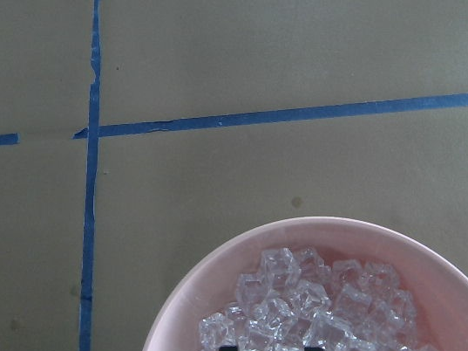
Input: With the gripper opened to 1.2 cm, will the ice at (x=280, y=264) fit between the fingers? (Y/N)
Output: N.
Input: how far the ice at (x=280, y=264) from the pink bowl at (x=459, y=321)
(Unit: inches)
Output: ~4.2 in.
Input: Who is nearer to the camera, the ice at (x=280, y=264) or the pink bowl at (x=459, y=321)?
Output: The pink bowl.
